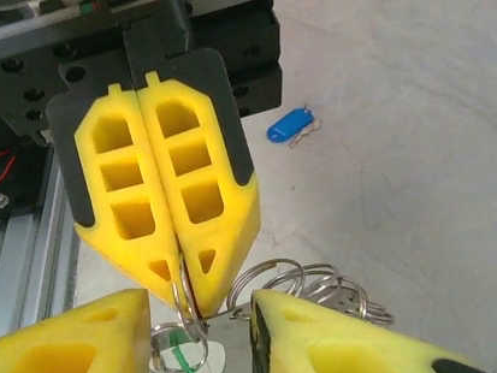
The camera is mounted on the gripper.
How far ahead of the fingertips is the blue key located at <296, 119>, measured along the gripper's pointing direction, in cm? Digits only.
32.4
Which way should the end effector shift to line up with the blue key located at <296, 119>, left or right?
right
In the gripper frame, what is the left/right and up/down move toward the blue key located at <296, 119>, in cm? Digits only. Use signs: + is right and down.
[9.1, 10.3]
